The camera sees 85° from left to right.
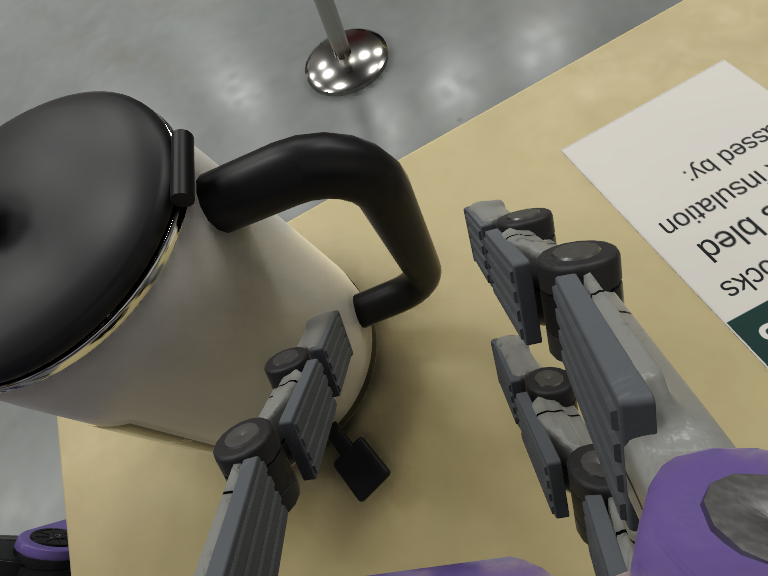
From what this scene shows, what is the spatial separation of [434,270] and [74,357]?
165 millimetres

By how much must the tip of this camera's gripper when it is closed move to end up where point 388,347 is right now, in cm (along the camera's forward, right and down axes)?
(16.4, -0.7, 2.6)

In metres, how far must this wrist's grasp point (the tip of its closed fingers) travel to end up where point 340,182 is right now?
0.062

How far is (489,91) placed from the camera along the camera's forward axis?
4.440 feet

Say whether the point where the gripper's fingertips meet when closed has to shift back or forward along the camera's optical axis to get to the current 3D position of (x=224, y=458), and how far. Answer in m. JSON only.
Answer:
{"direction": "back", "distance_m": 0.050}

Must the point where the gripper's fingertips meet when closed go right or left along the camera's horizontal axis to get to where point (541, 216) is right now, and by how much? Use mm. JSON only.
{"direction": "right", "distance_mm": 31}

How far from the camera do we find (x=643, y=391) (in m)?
0.044

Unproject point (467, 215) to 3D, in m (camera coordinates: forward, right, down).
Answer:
(0.142, 0.028, -0.025)

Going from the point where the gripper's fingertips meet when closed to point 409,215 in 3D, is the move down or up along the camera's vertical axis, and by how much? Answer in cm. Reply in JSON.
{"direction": "up", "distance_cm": 4.9}

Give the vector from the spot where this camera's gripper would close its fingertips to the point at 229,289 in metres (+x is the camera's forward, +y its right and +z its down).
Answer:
(0.016, -0.070, -0.018)

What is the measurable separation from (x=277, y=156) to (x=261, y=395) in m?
0.115

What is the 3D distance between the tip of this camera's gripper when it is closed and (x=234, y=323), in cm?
7.4

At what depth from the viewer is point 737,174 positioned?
297 mm

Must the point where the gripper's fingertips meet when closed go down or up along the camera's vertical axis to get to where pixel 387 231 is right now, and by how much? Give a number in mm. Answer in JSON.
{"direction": "up", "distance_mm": 43}

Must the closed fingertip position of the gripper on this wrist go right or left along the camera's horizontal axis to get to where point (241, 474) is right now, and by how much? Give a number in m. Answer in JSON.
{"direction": "left", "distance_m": 0.041}

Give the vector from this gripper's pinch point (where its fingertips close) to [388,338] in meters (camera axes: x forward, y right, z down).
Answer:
(0.167, -0.007, 0.019)

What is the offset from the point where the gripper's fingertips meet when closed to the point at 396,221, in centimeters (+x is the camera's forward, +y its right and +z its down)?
(3.1, -0.5, -4.6)

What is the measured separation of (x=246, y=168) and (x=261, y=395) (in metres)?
0.109

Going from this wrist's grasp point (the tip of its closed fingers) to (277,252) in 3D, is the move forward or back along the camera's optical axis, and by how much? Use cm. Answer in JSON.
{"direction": "forward", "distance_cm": 4.9}

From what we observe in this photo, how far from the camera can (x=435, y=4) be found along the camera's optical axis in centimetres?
157.0
